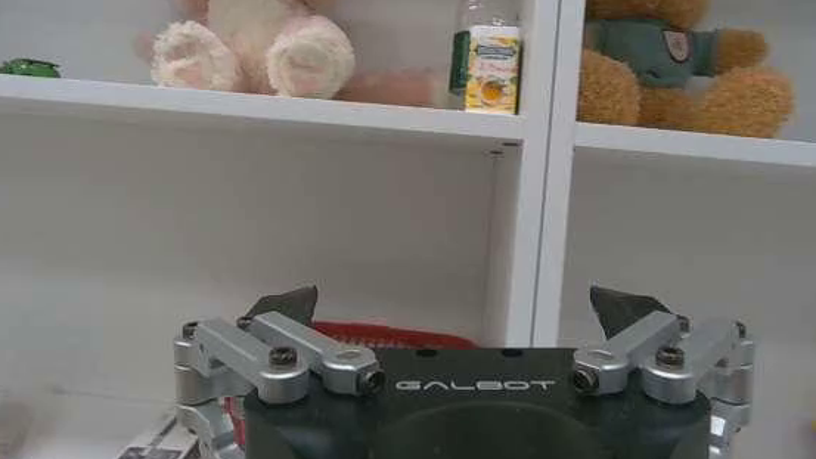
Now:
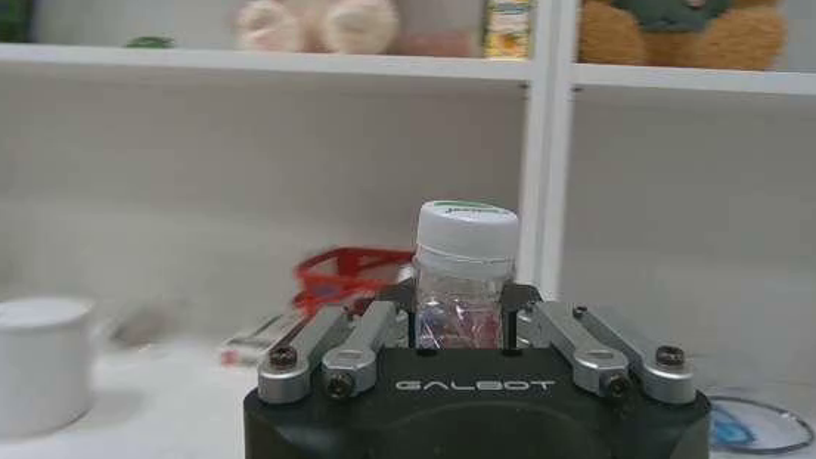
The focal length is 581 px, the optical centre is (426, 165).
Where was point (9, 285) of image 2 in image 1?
out of view
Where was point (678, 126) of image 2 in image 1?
[650, 185]
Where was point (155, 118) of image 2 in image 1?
[35, 158]
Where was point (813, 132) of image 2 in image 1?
[785, 195]
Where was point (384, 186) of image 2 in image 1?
[322, 247]
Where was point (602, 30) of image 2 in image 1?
[600, 83]
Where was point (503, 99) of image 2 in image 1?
[466, 151]
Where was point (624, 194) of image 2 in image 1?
[594, 258]
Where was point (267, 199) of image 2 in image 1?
[177, 260]
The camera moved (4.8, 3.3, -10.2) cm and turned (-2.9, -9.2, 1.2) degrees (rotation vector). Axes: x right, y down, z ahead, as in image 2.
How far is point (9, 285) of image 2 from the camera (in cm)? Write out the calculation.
In image 1: out of view, so can't triangulate
Estimated depth ≈ 90.5 cm
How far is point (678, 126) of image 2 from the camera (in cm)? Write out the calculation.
In image 1: (650, 185)
Lens distortion: small
With the camera's turn undone = (650, 185) rotated by (2.9, 9.2, -1.2) degrees = (765, 150)
Disparity in x = 765 - 678 = 87 px
Pixels from centre = 765 - 426 = 339 px
Depth = (focal length × move right - pixels from centre × move ahead) / disparity = (581 × 4.8 - 339 × (-10.2)) / 87 = (2788.8 - (-3457.8)) / 87 = 6246.6 / 87 = 71.8 cm
